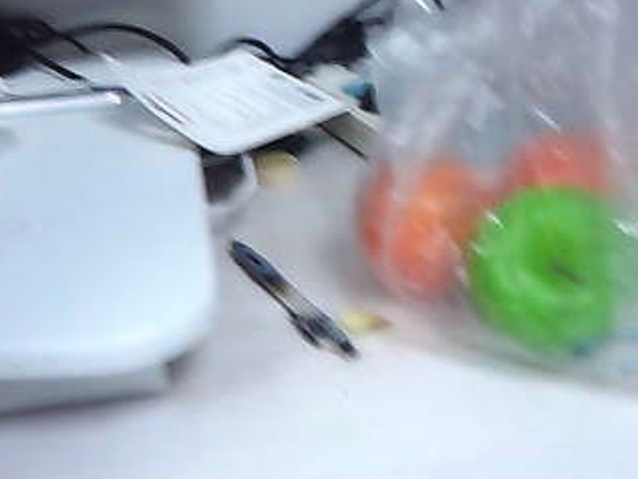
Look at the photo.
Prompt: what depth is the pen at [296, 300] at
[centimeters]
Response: 50.6 cm or so.

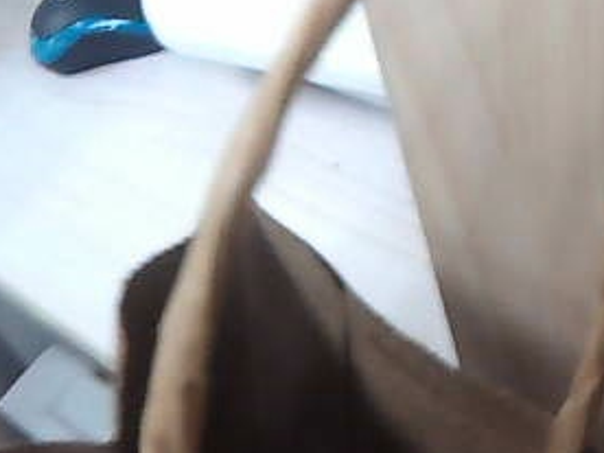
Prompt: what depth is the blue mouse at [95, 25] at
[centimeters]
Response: 52.7 cm or so.

